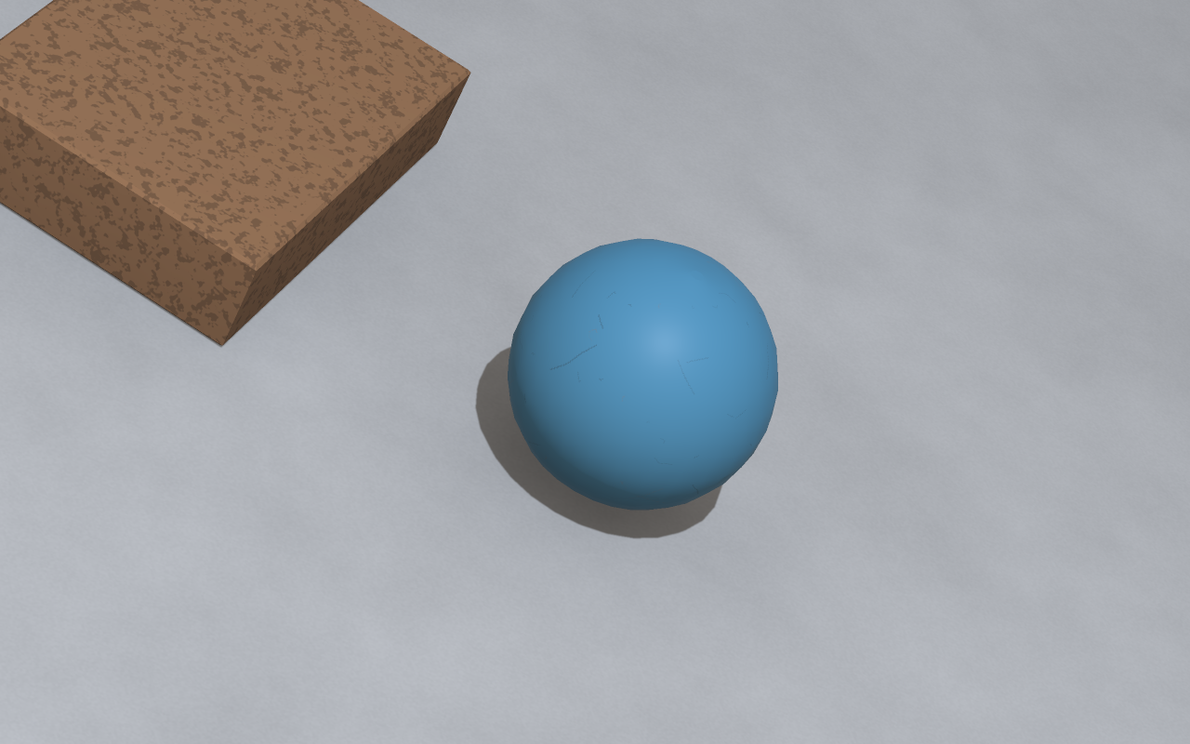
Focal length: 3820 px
In this picture, how far from the camera is the surface at column 1012, row 243? (in inches)
Answer:
The distance from the camera to the surface at column 1012, row 243 is 37.5 inches.
From this vantage point, how far off is the ball @ column 642, row 374? (in inches)
Answer:
The z-distance from the camera to the ball @ column 642, row 374 is 30.5 inches.
What's the range from the camera to the surface at column 585, row 419? (in inches)
Answer:
The picture puts the surface at column 585, row 419 at a depth of 30.6 inches.
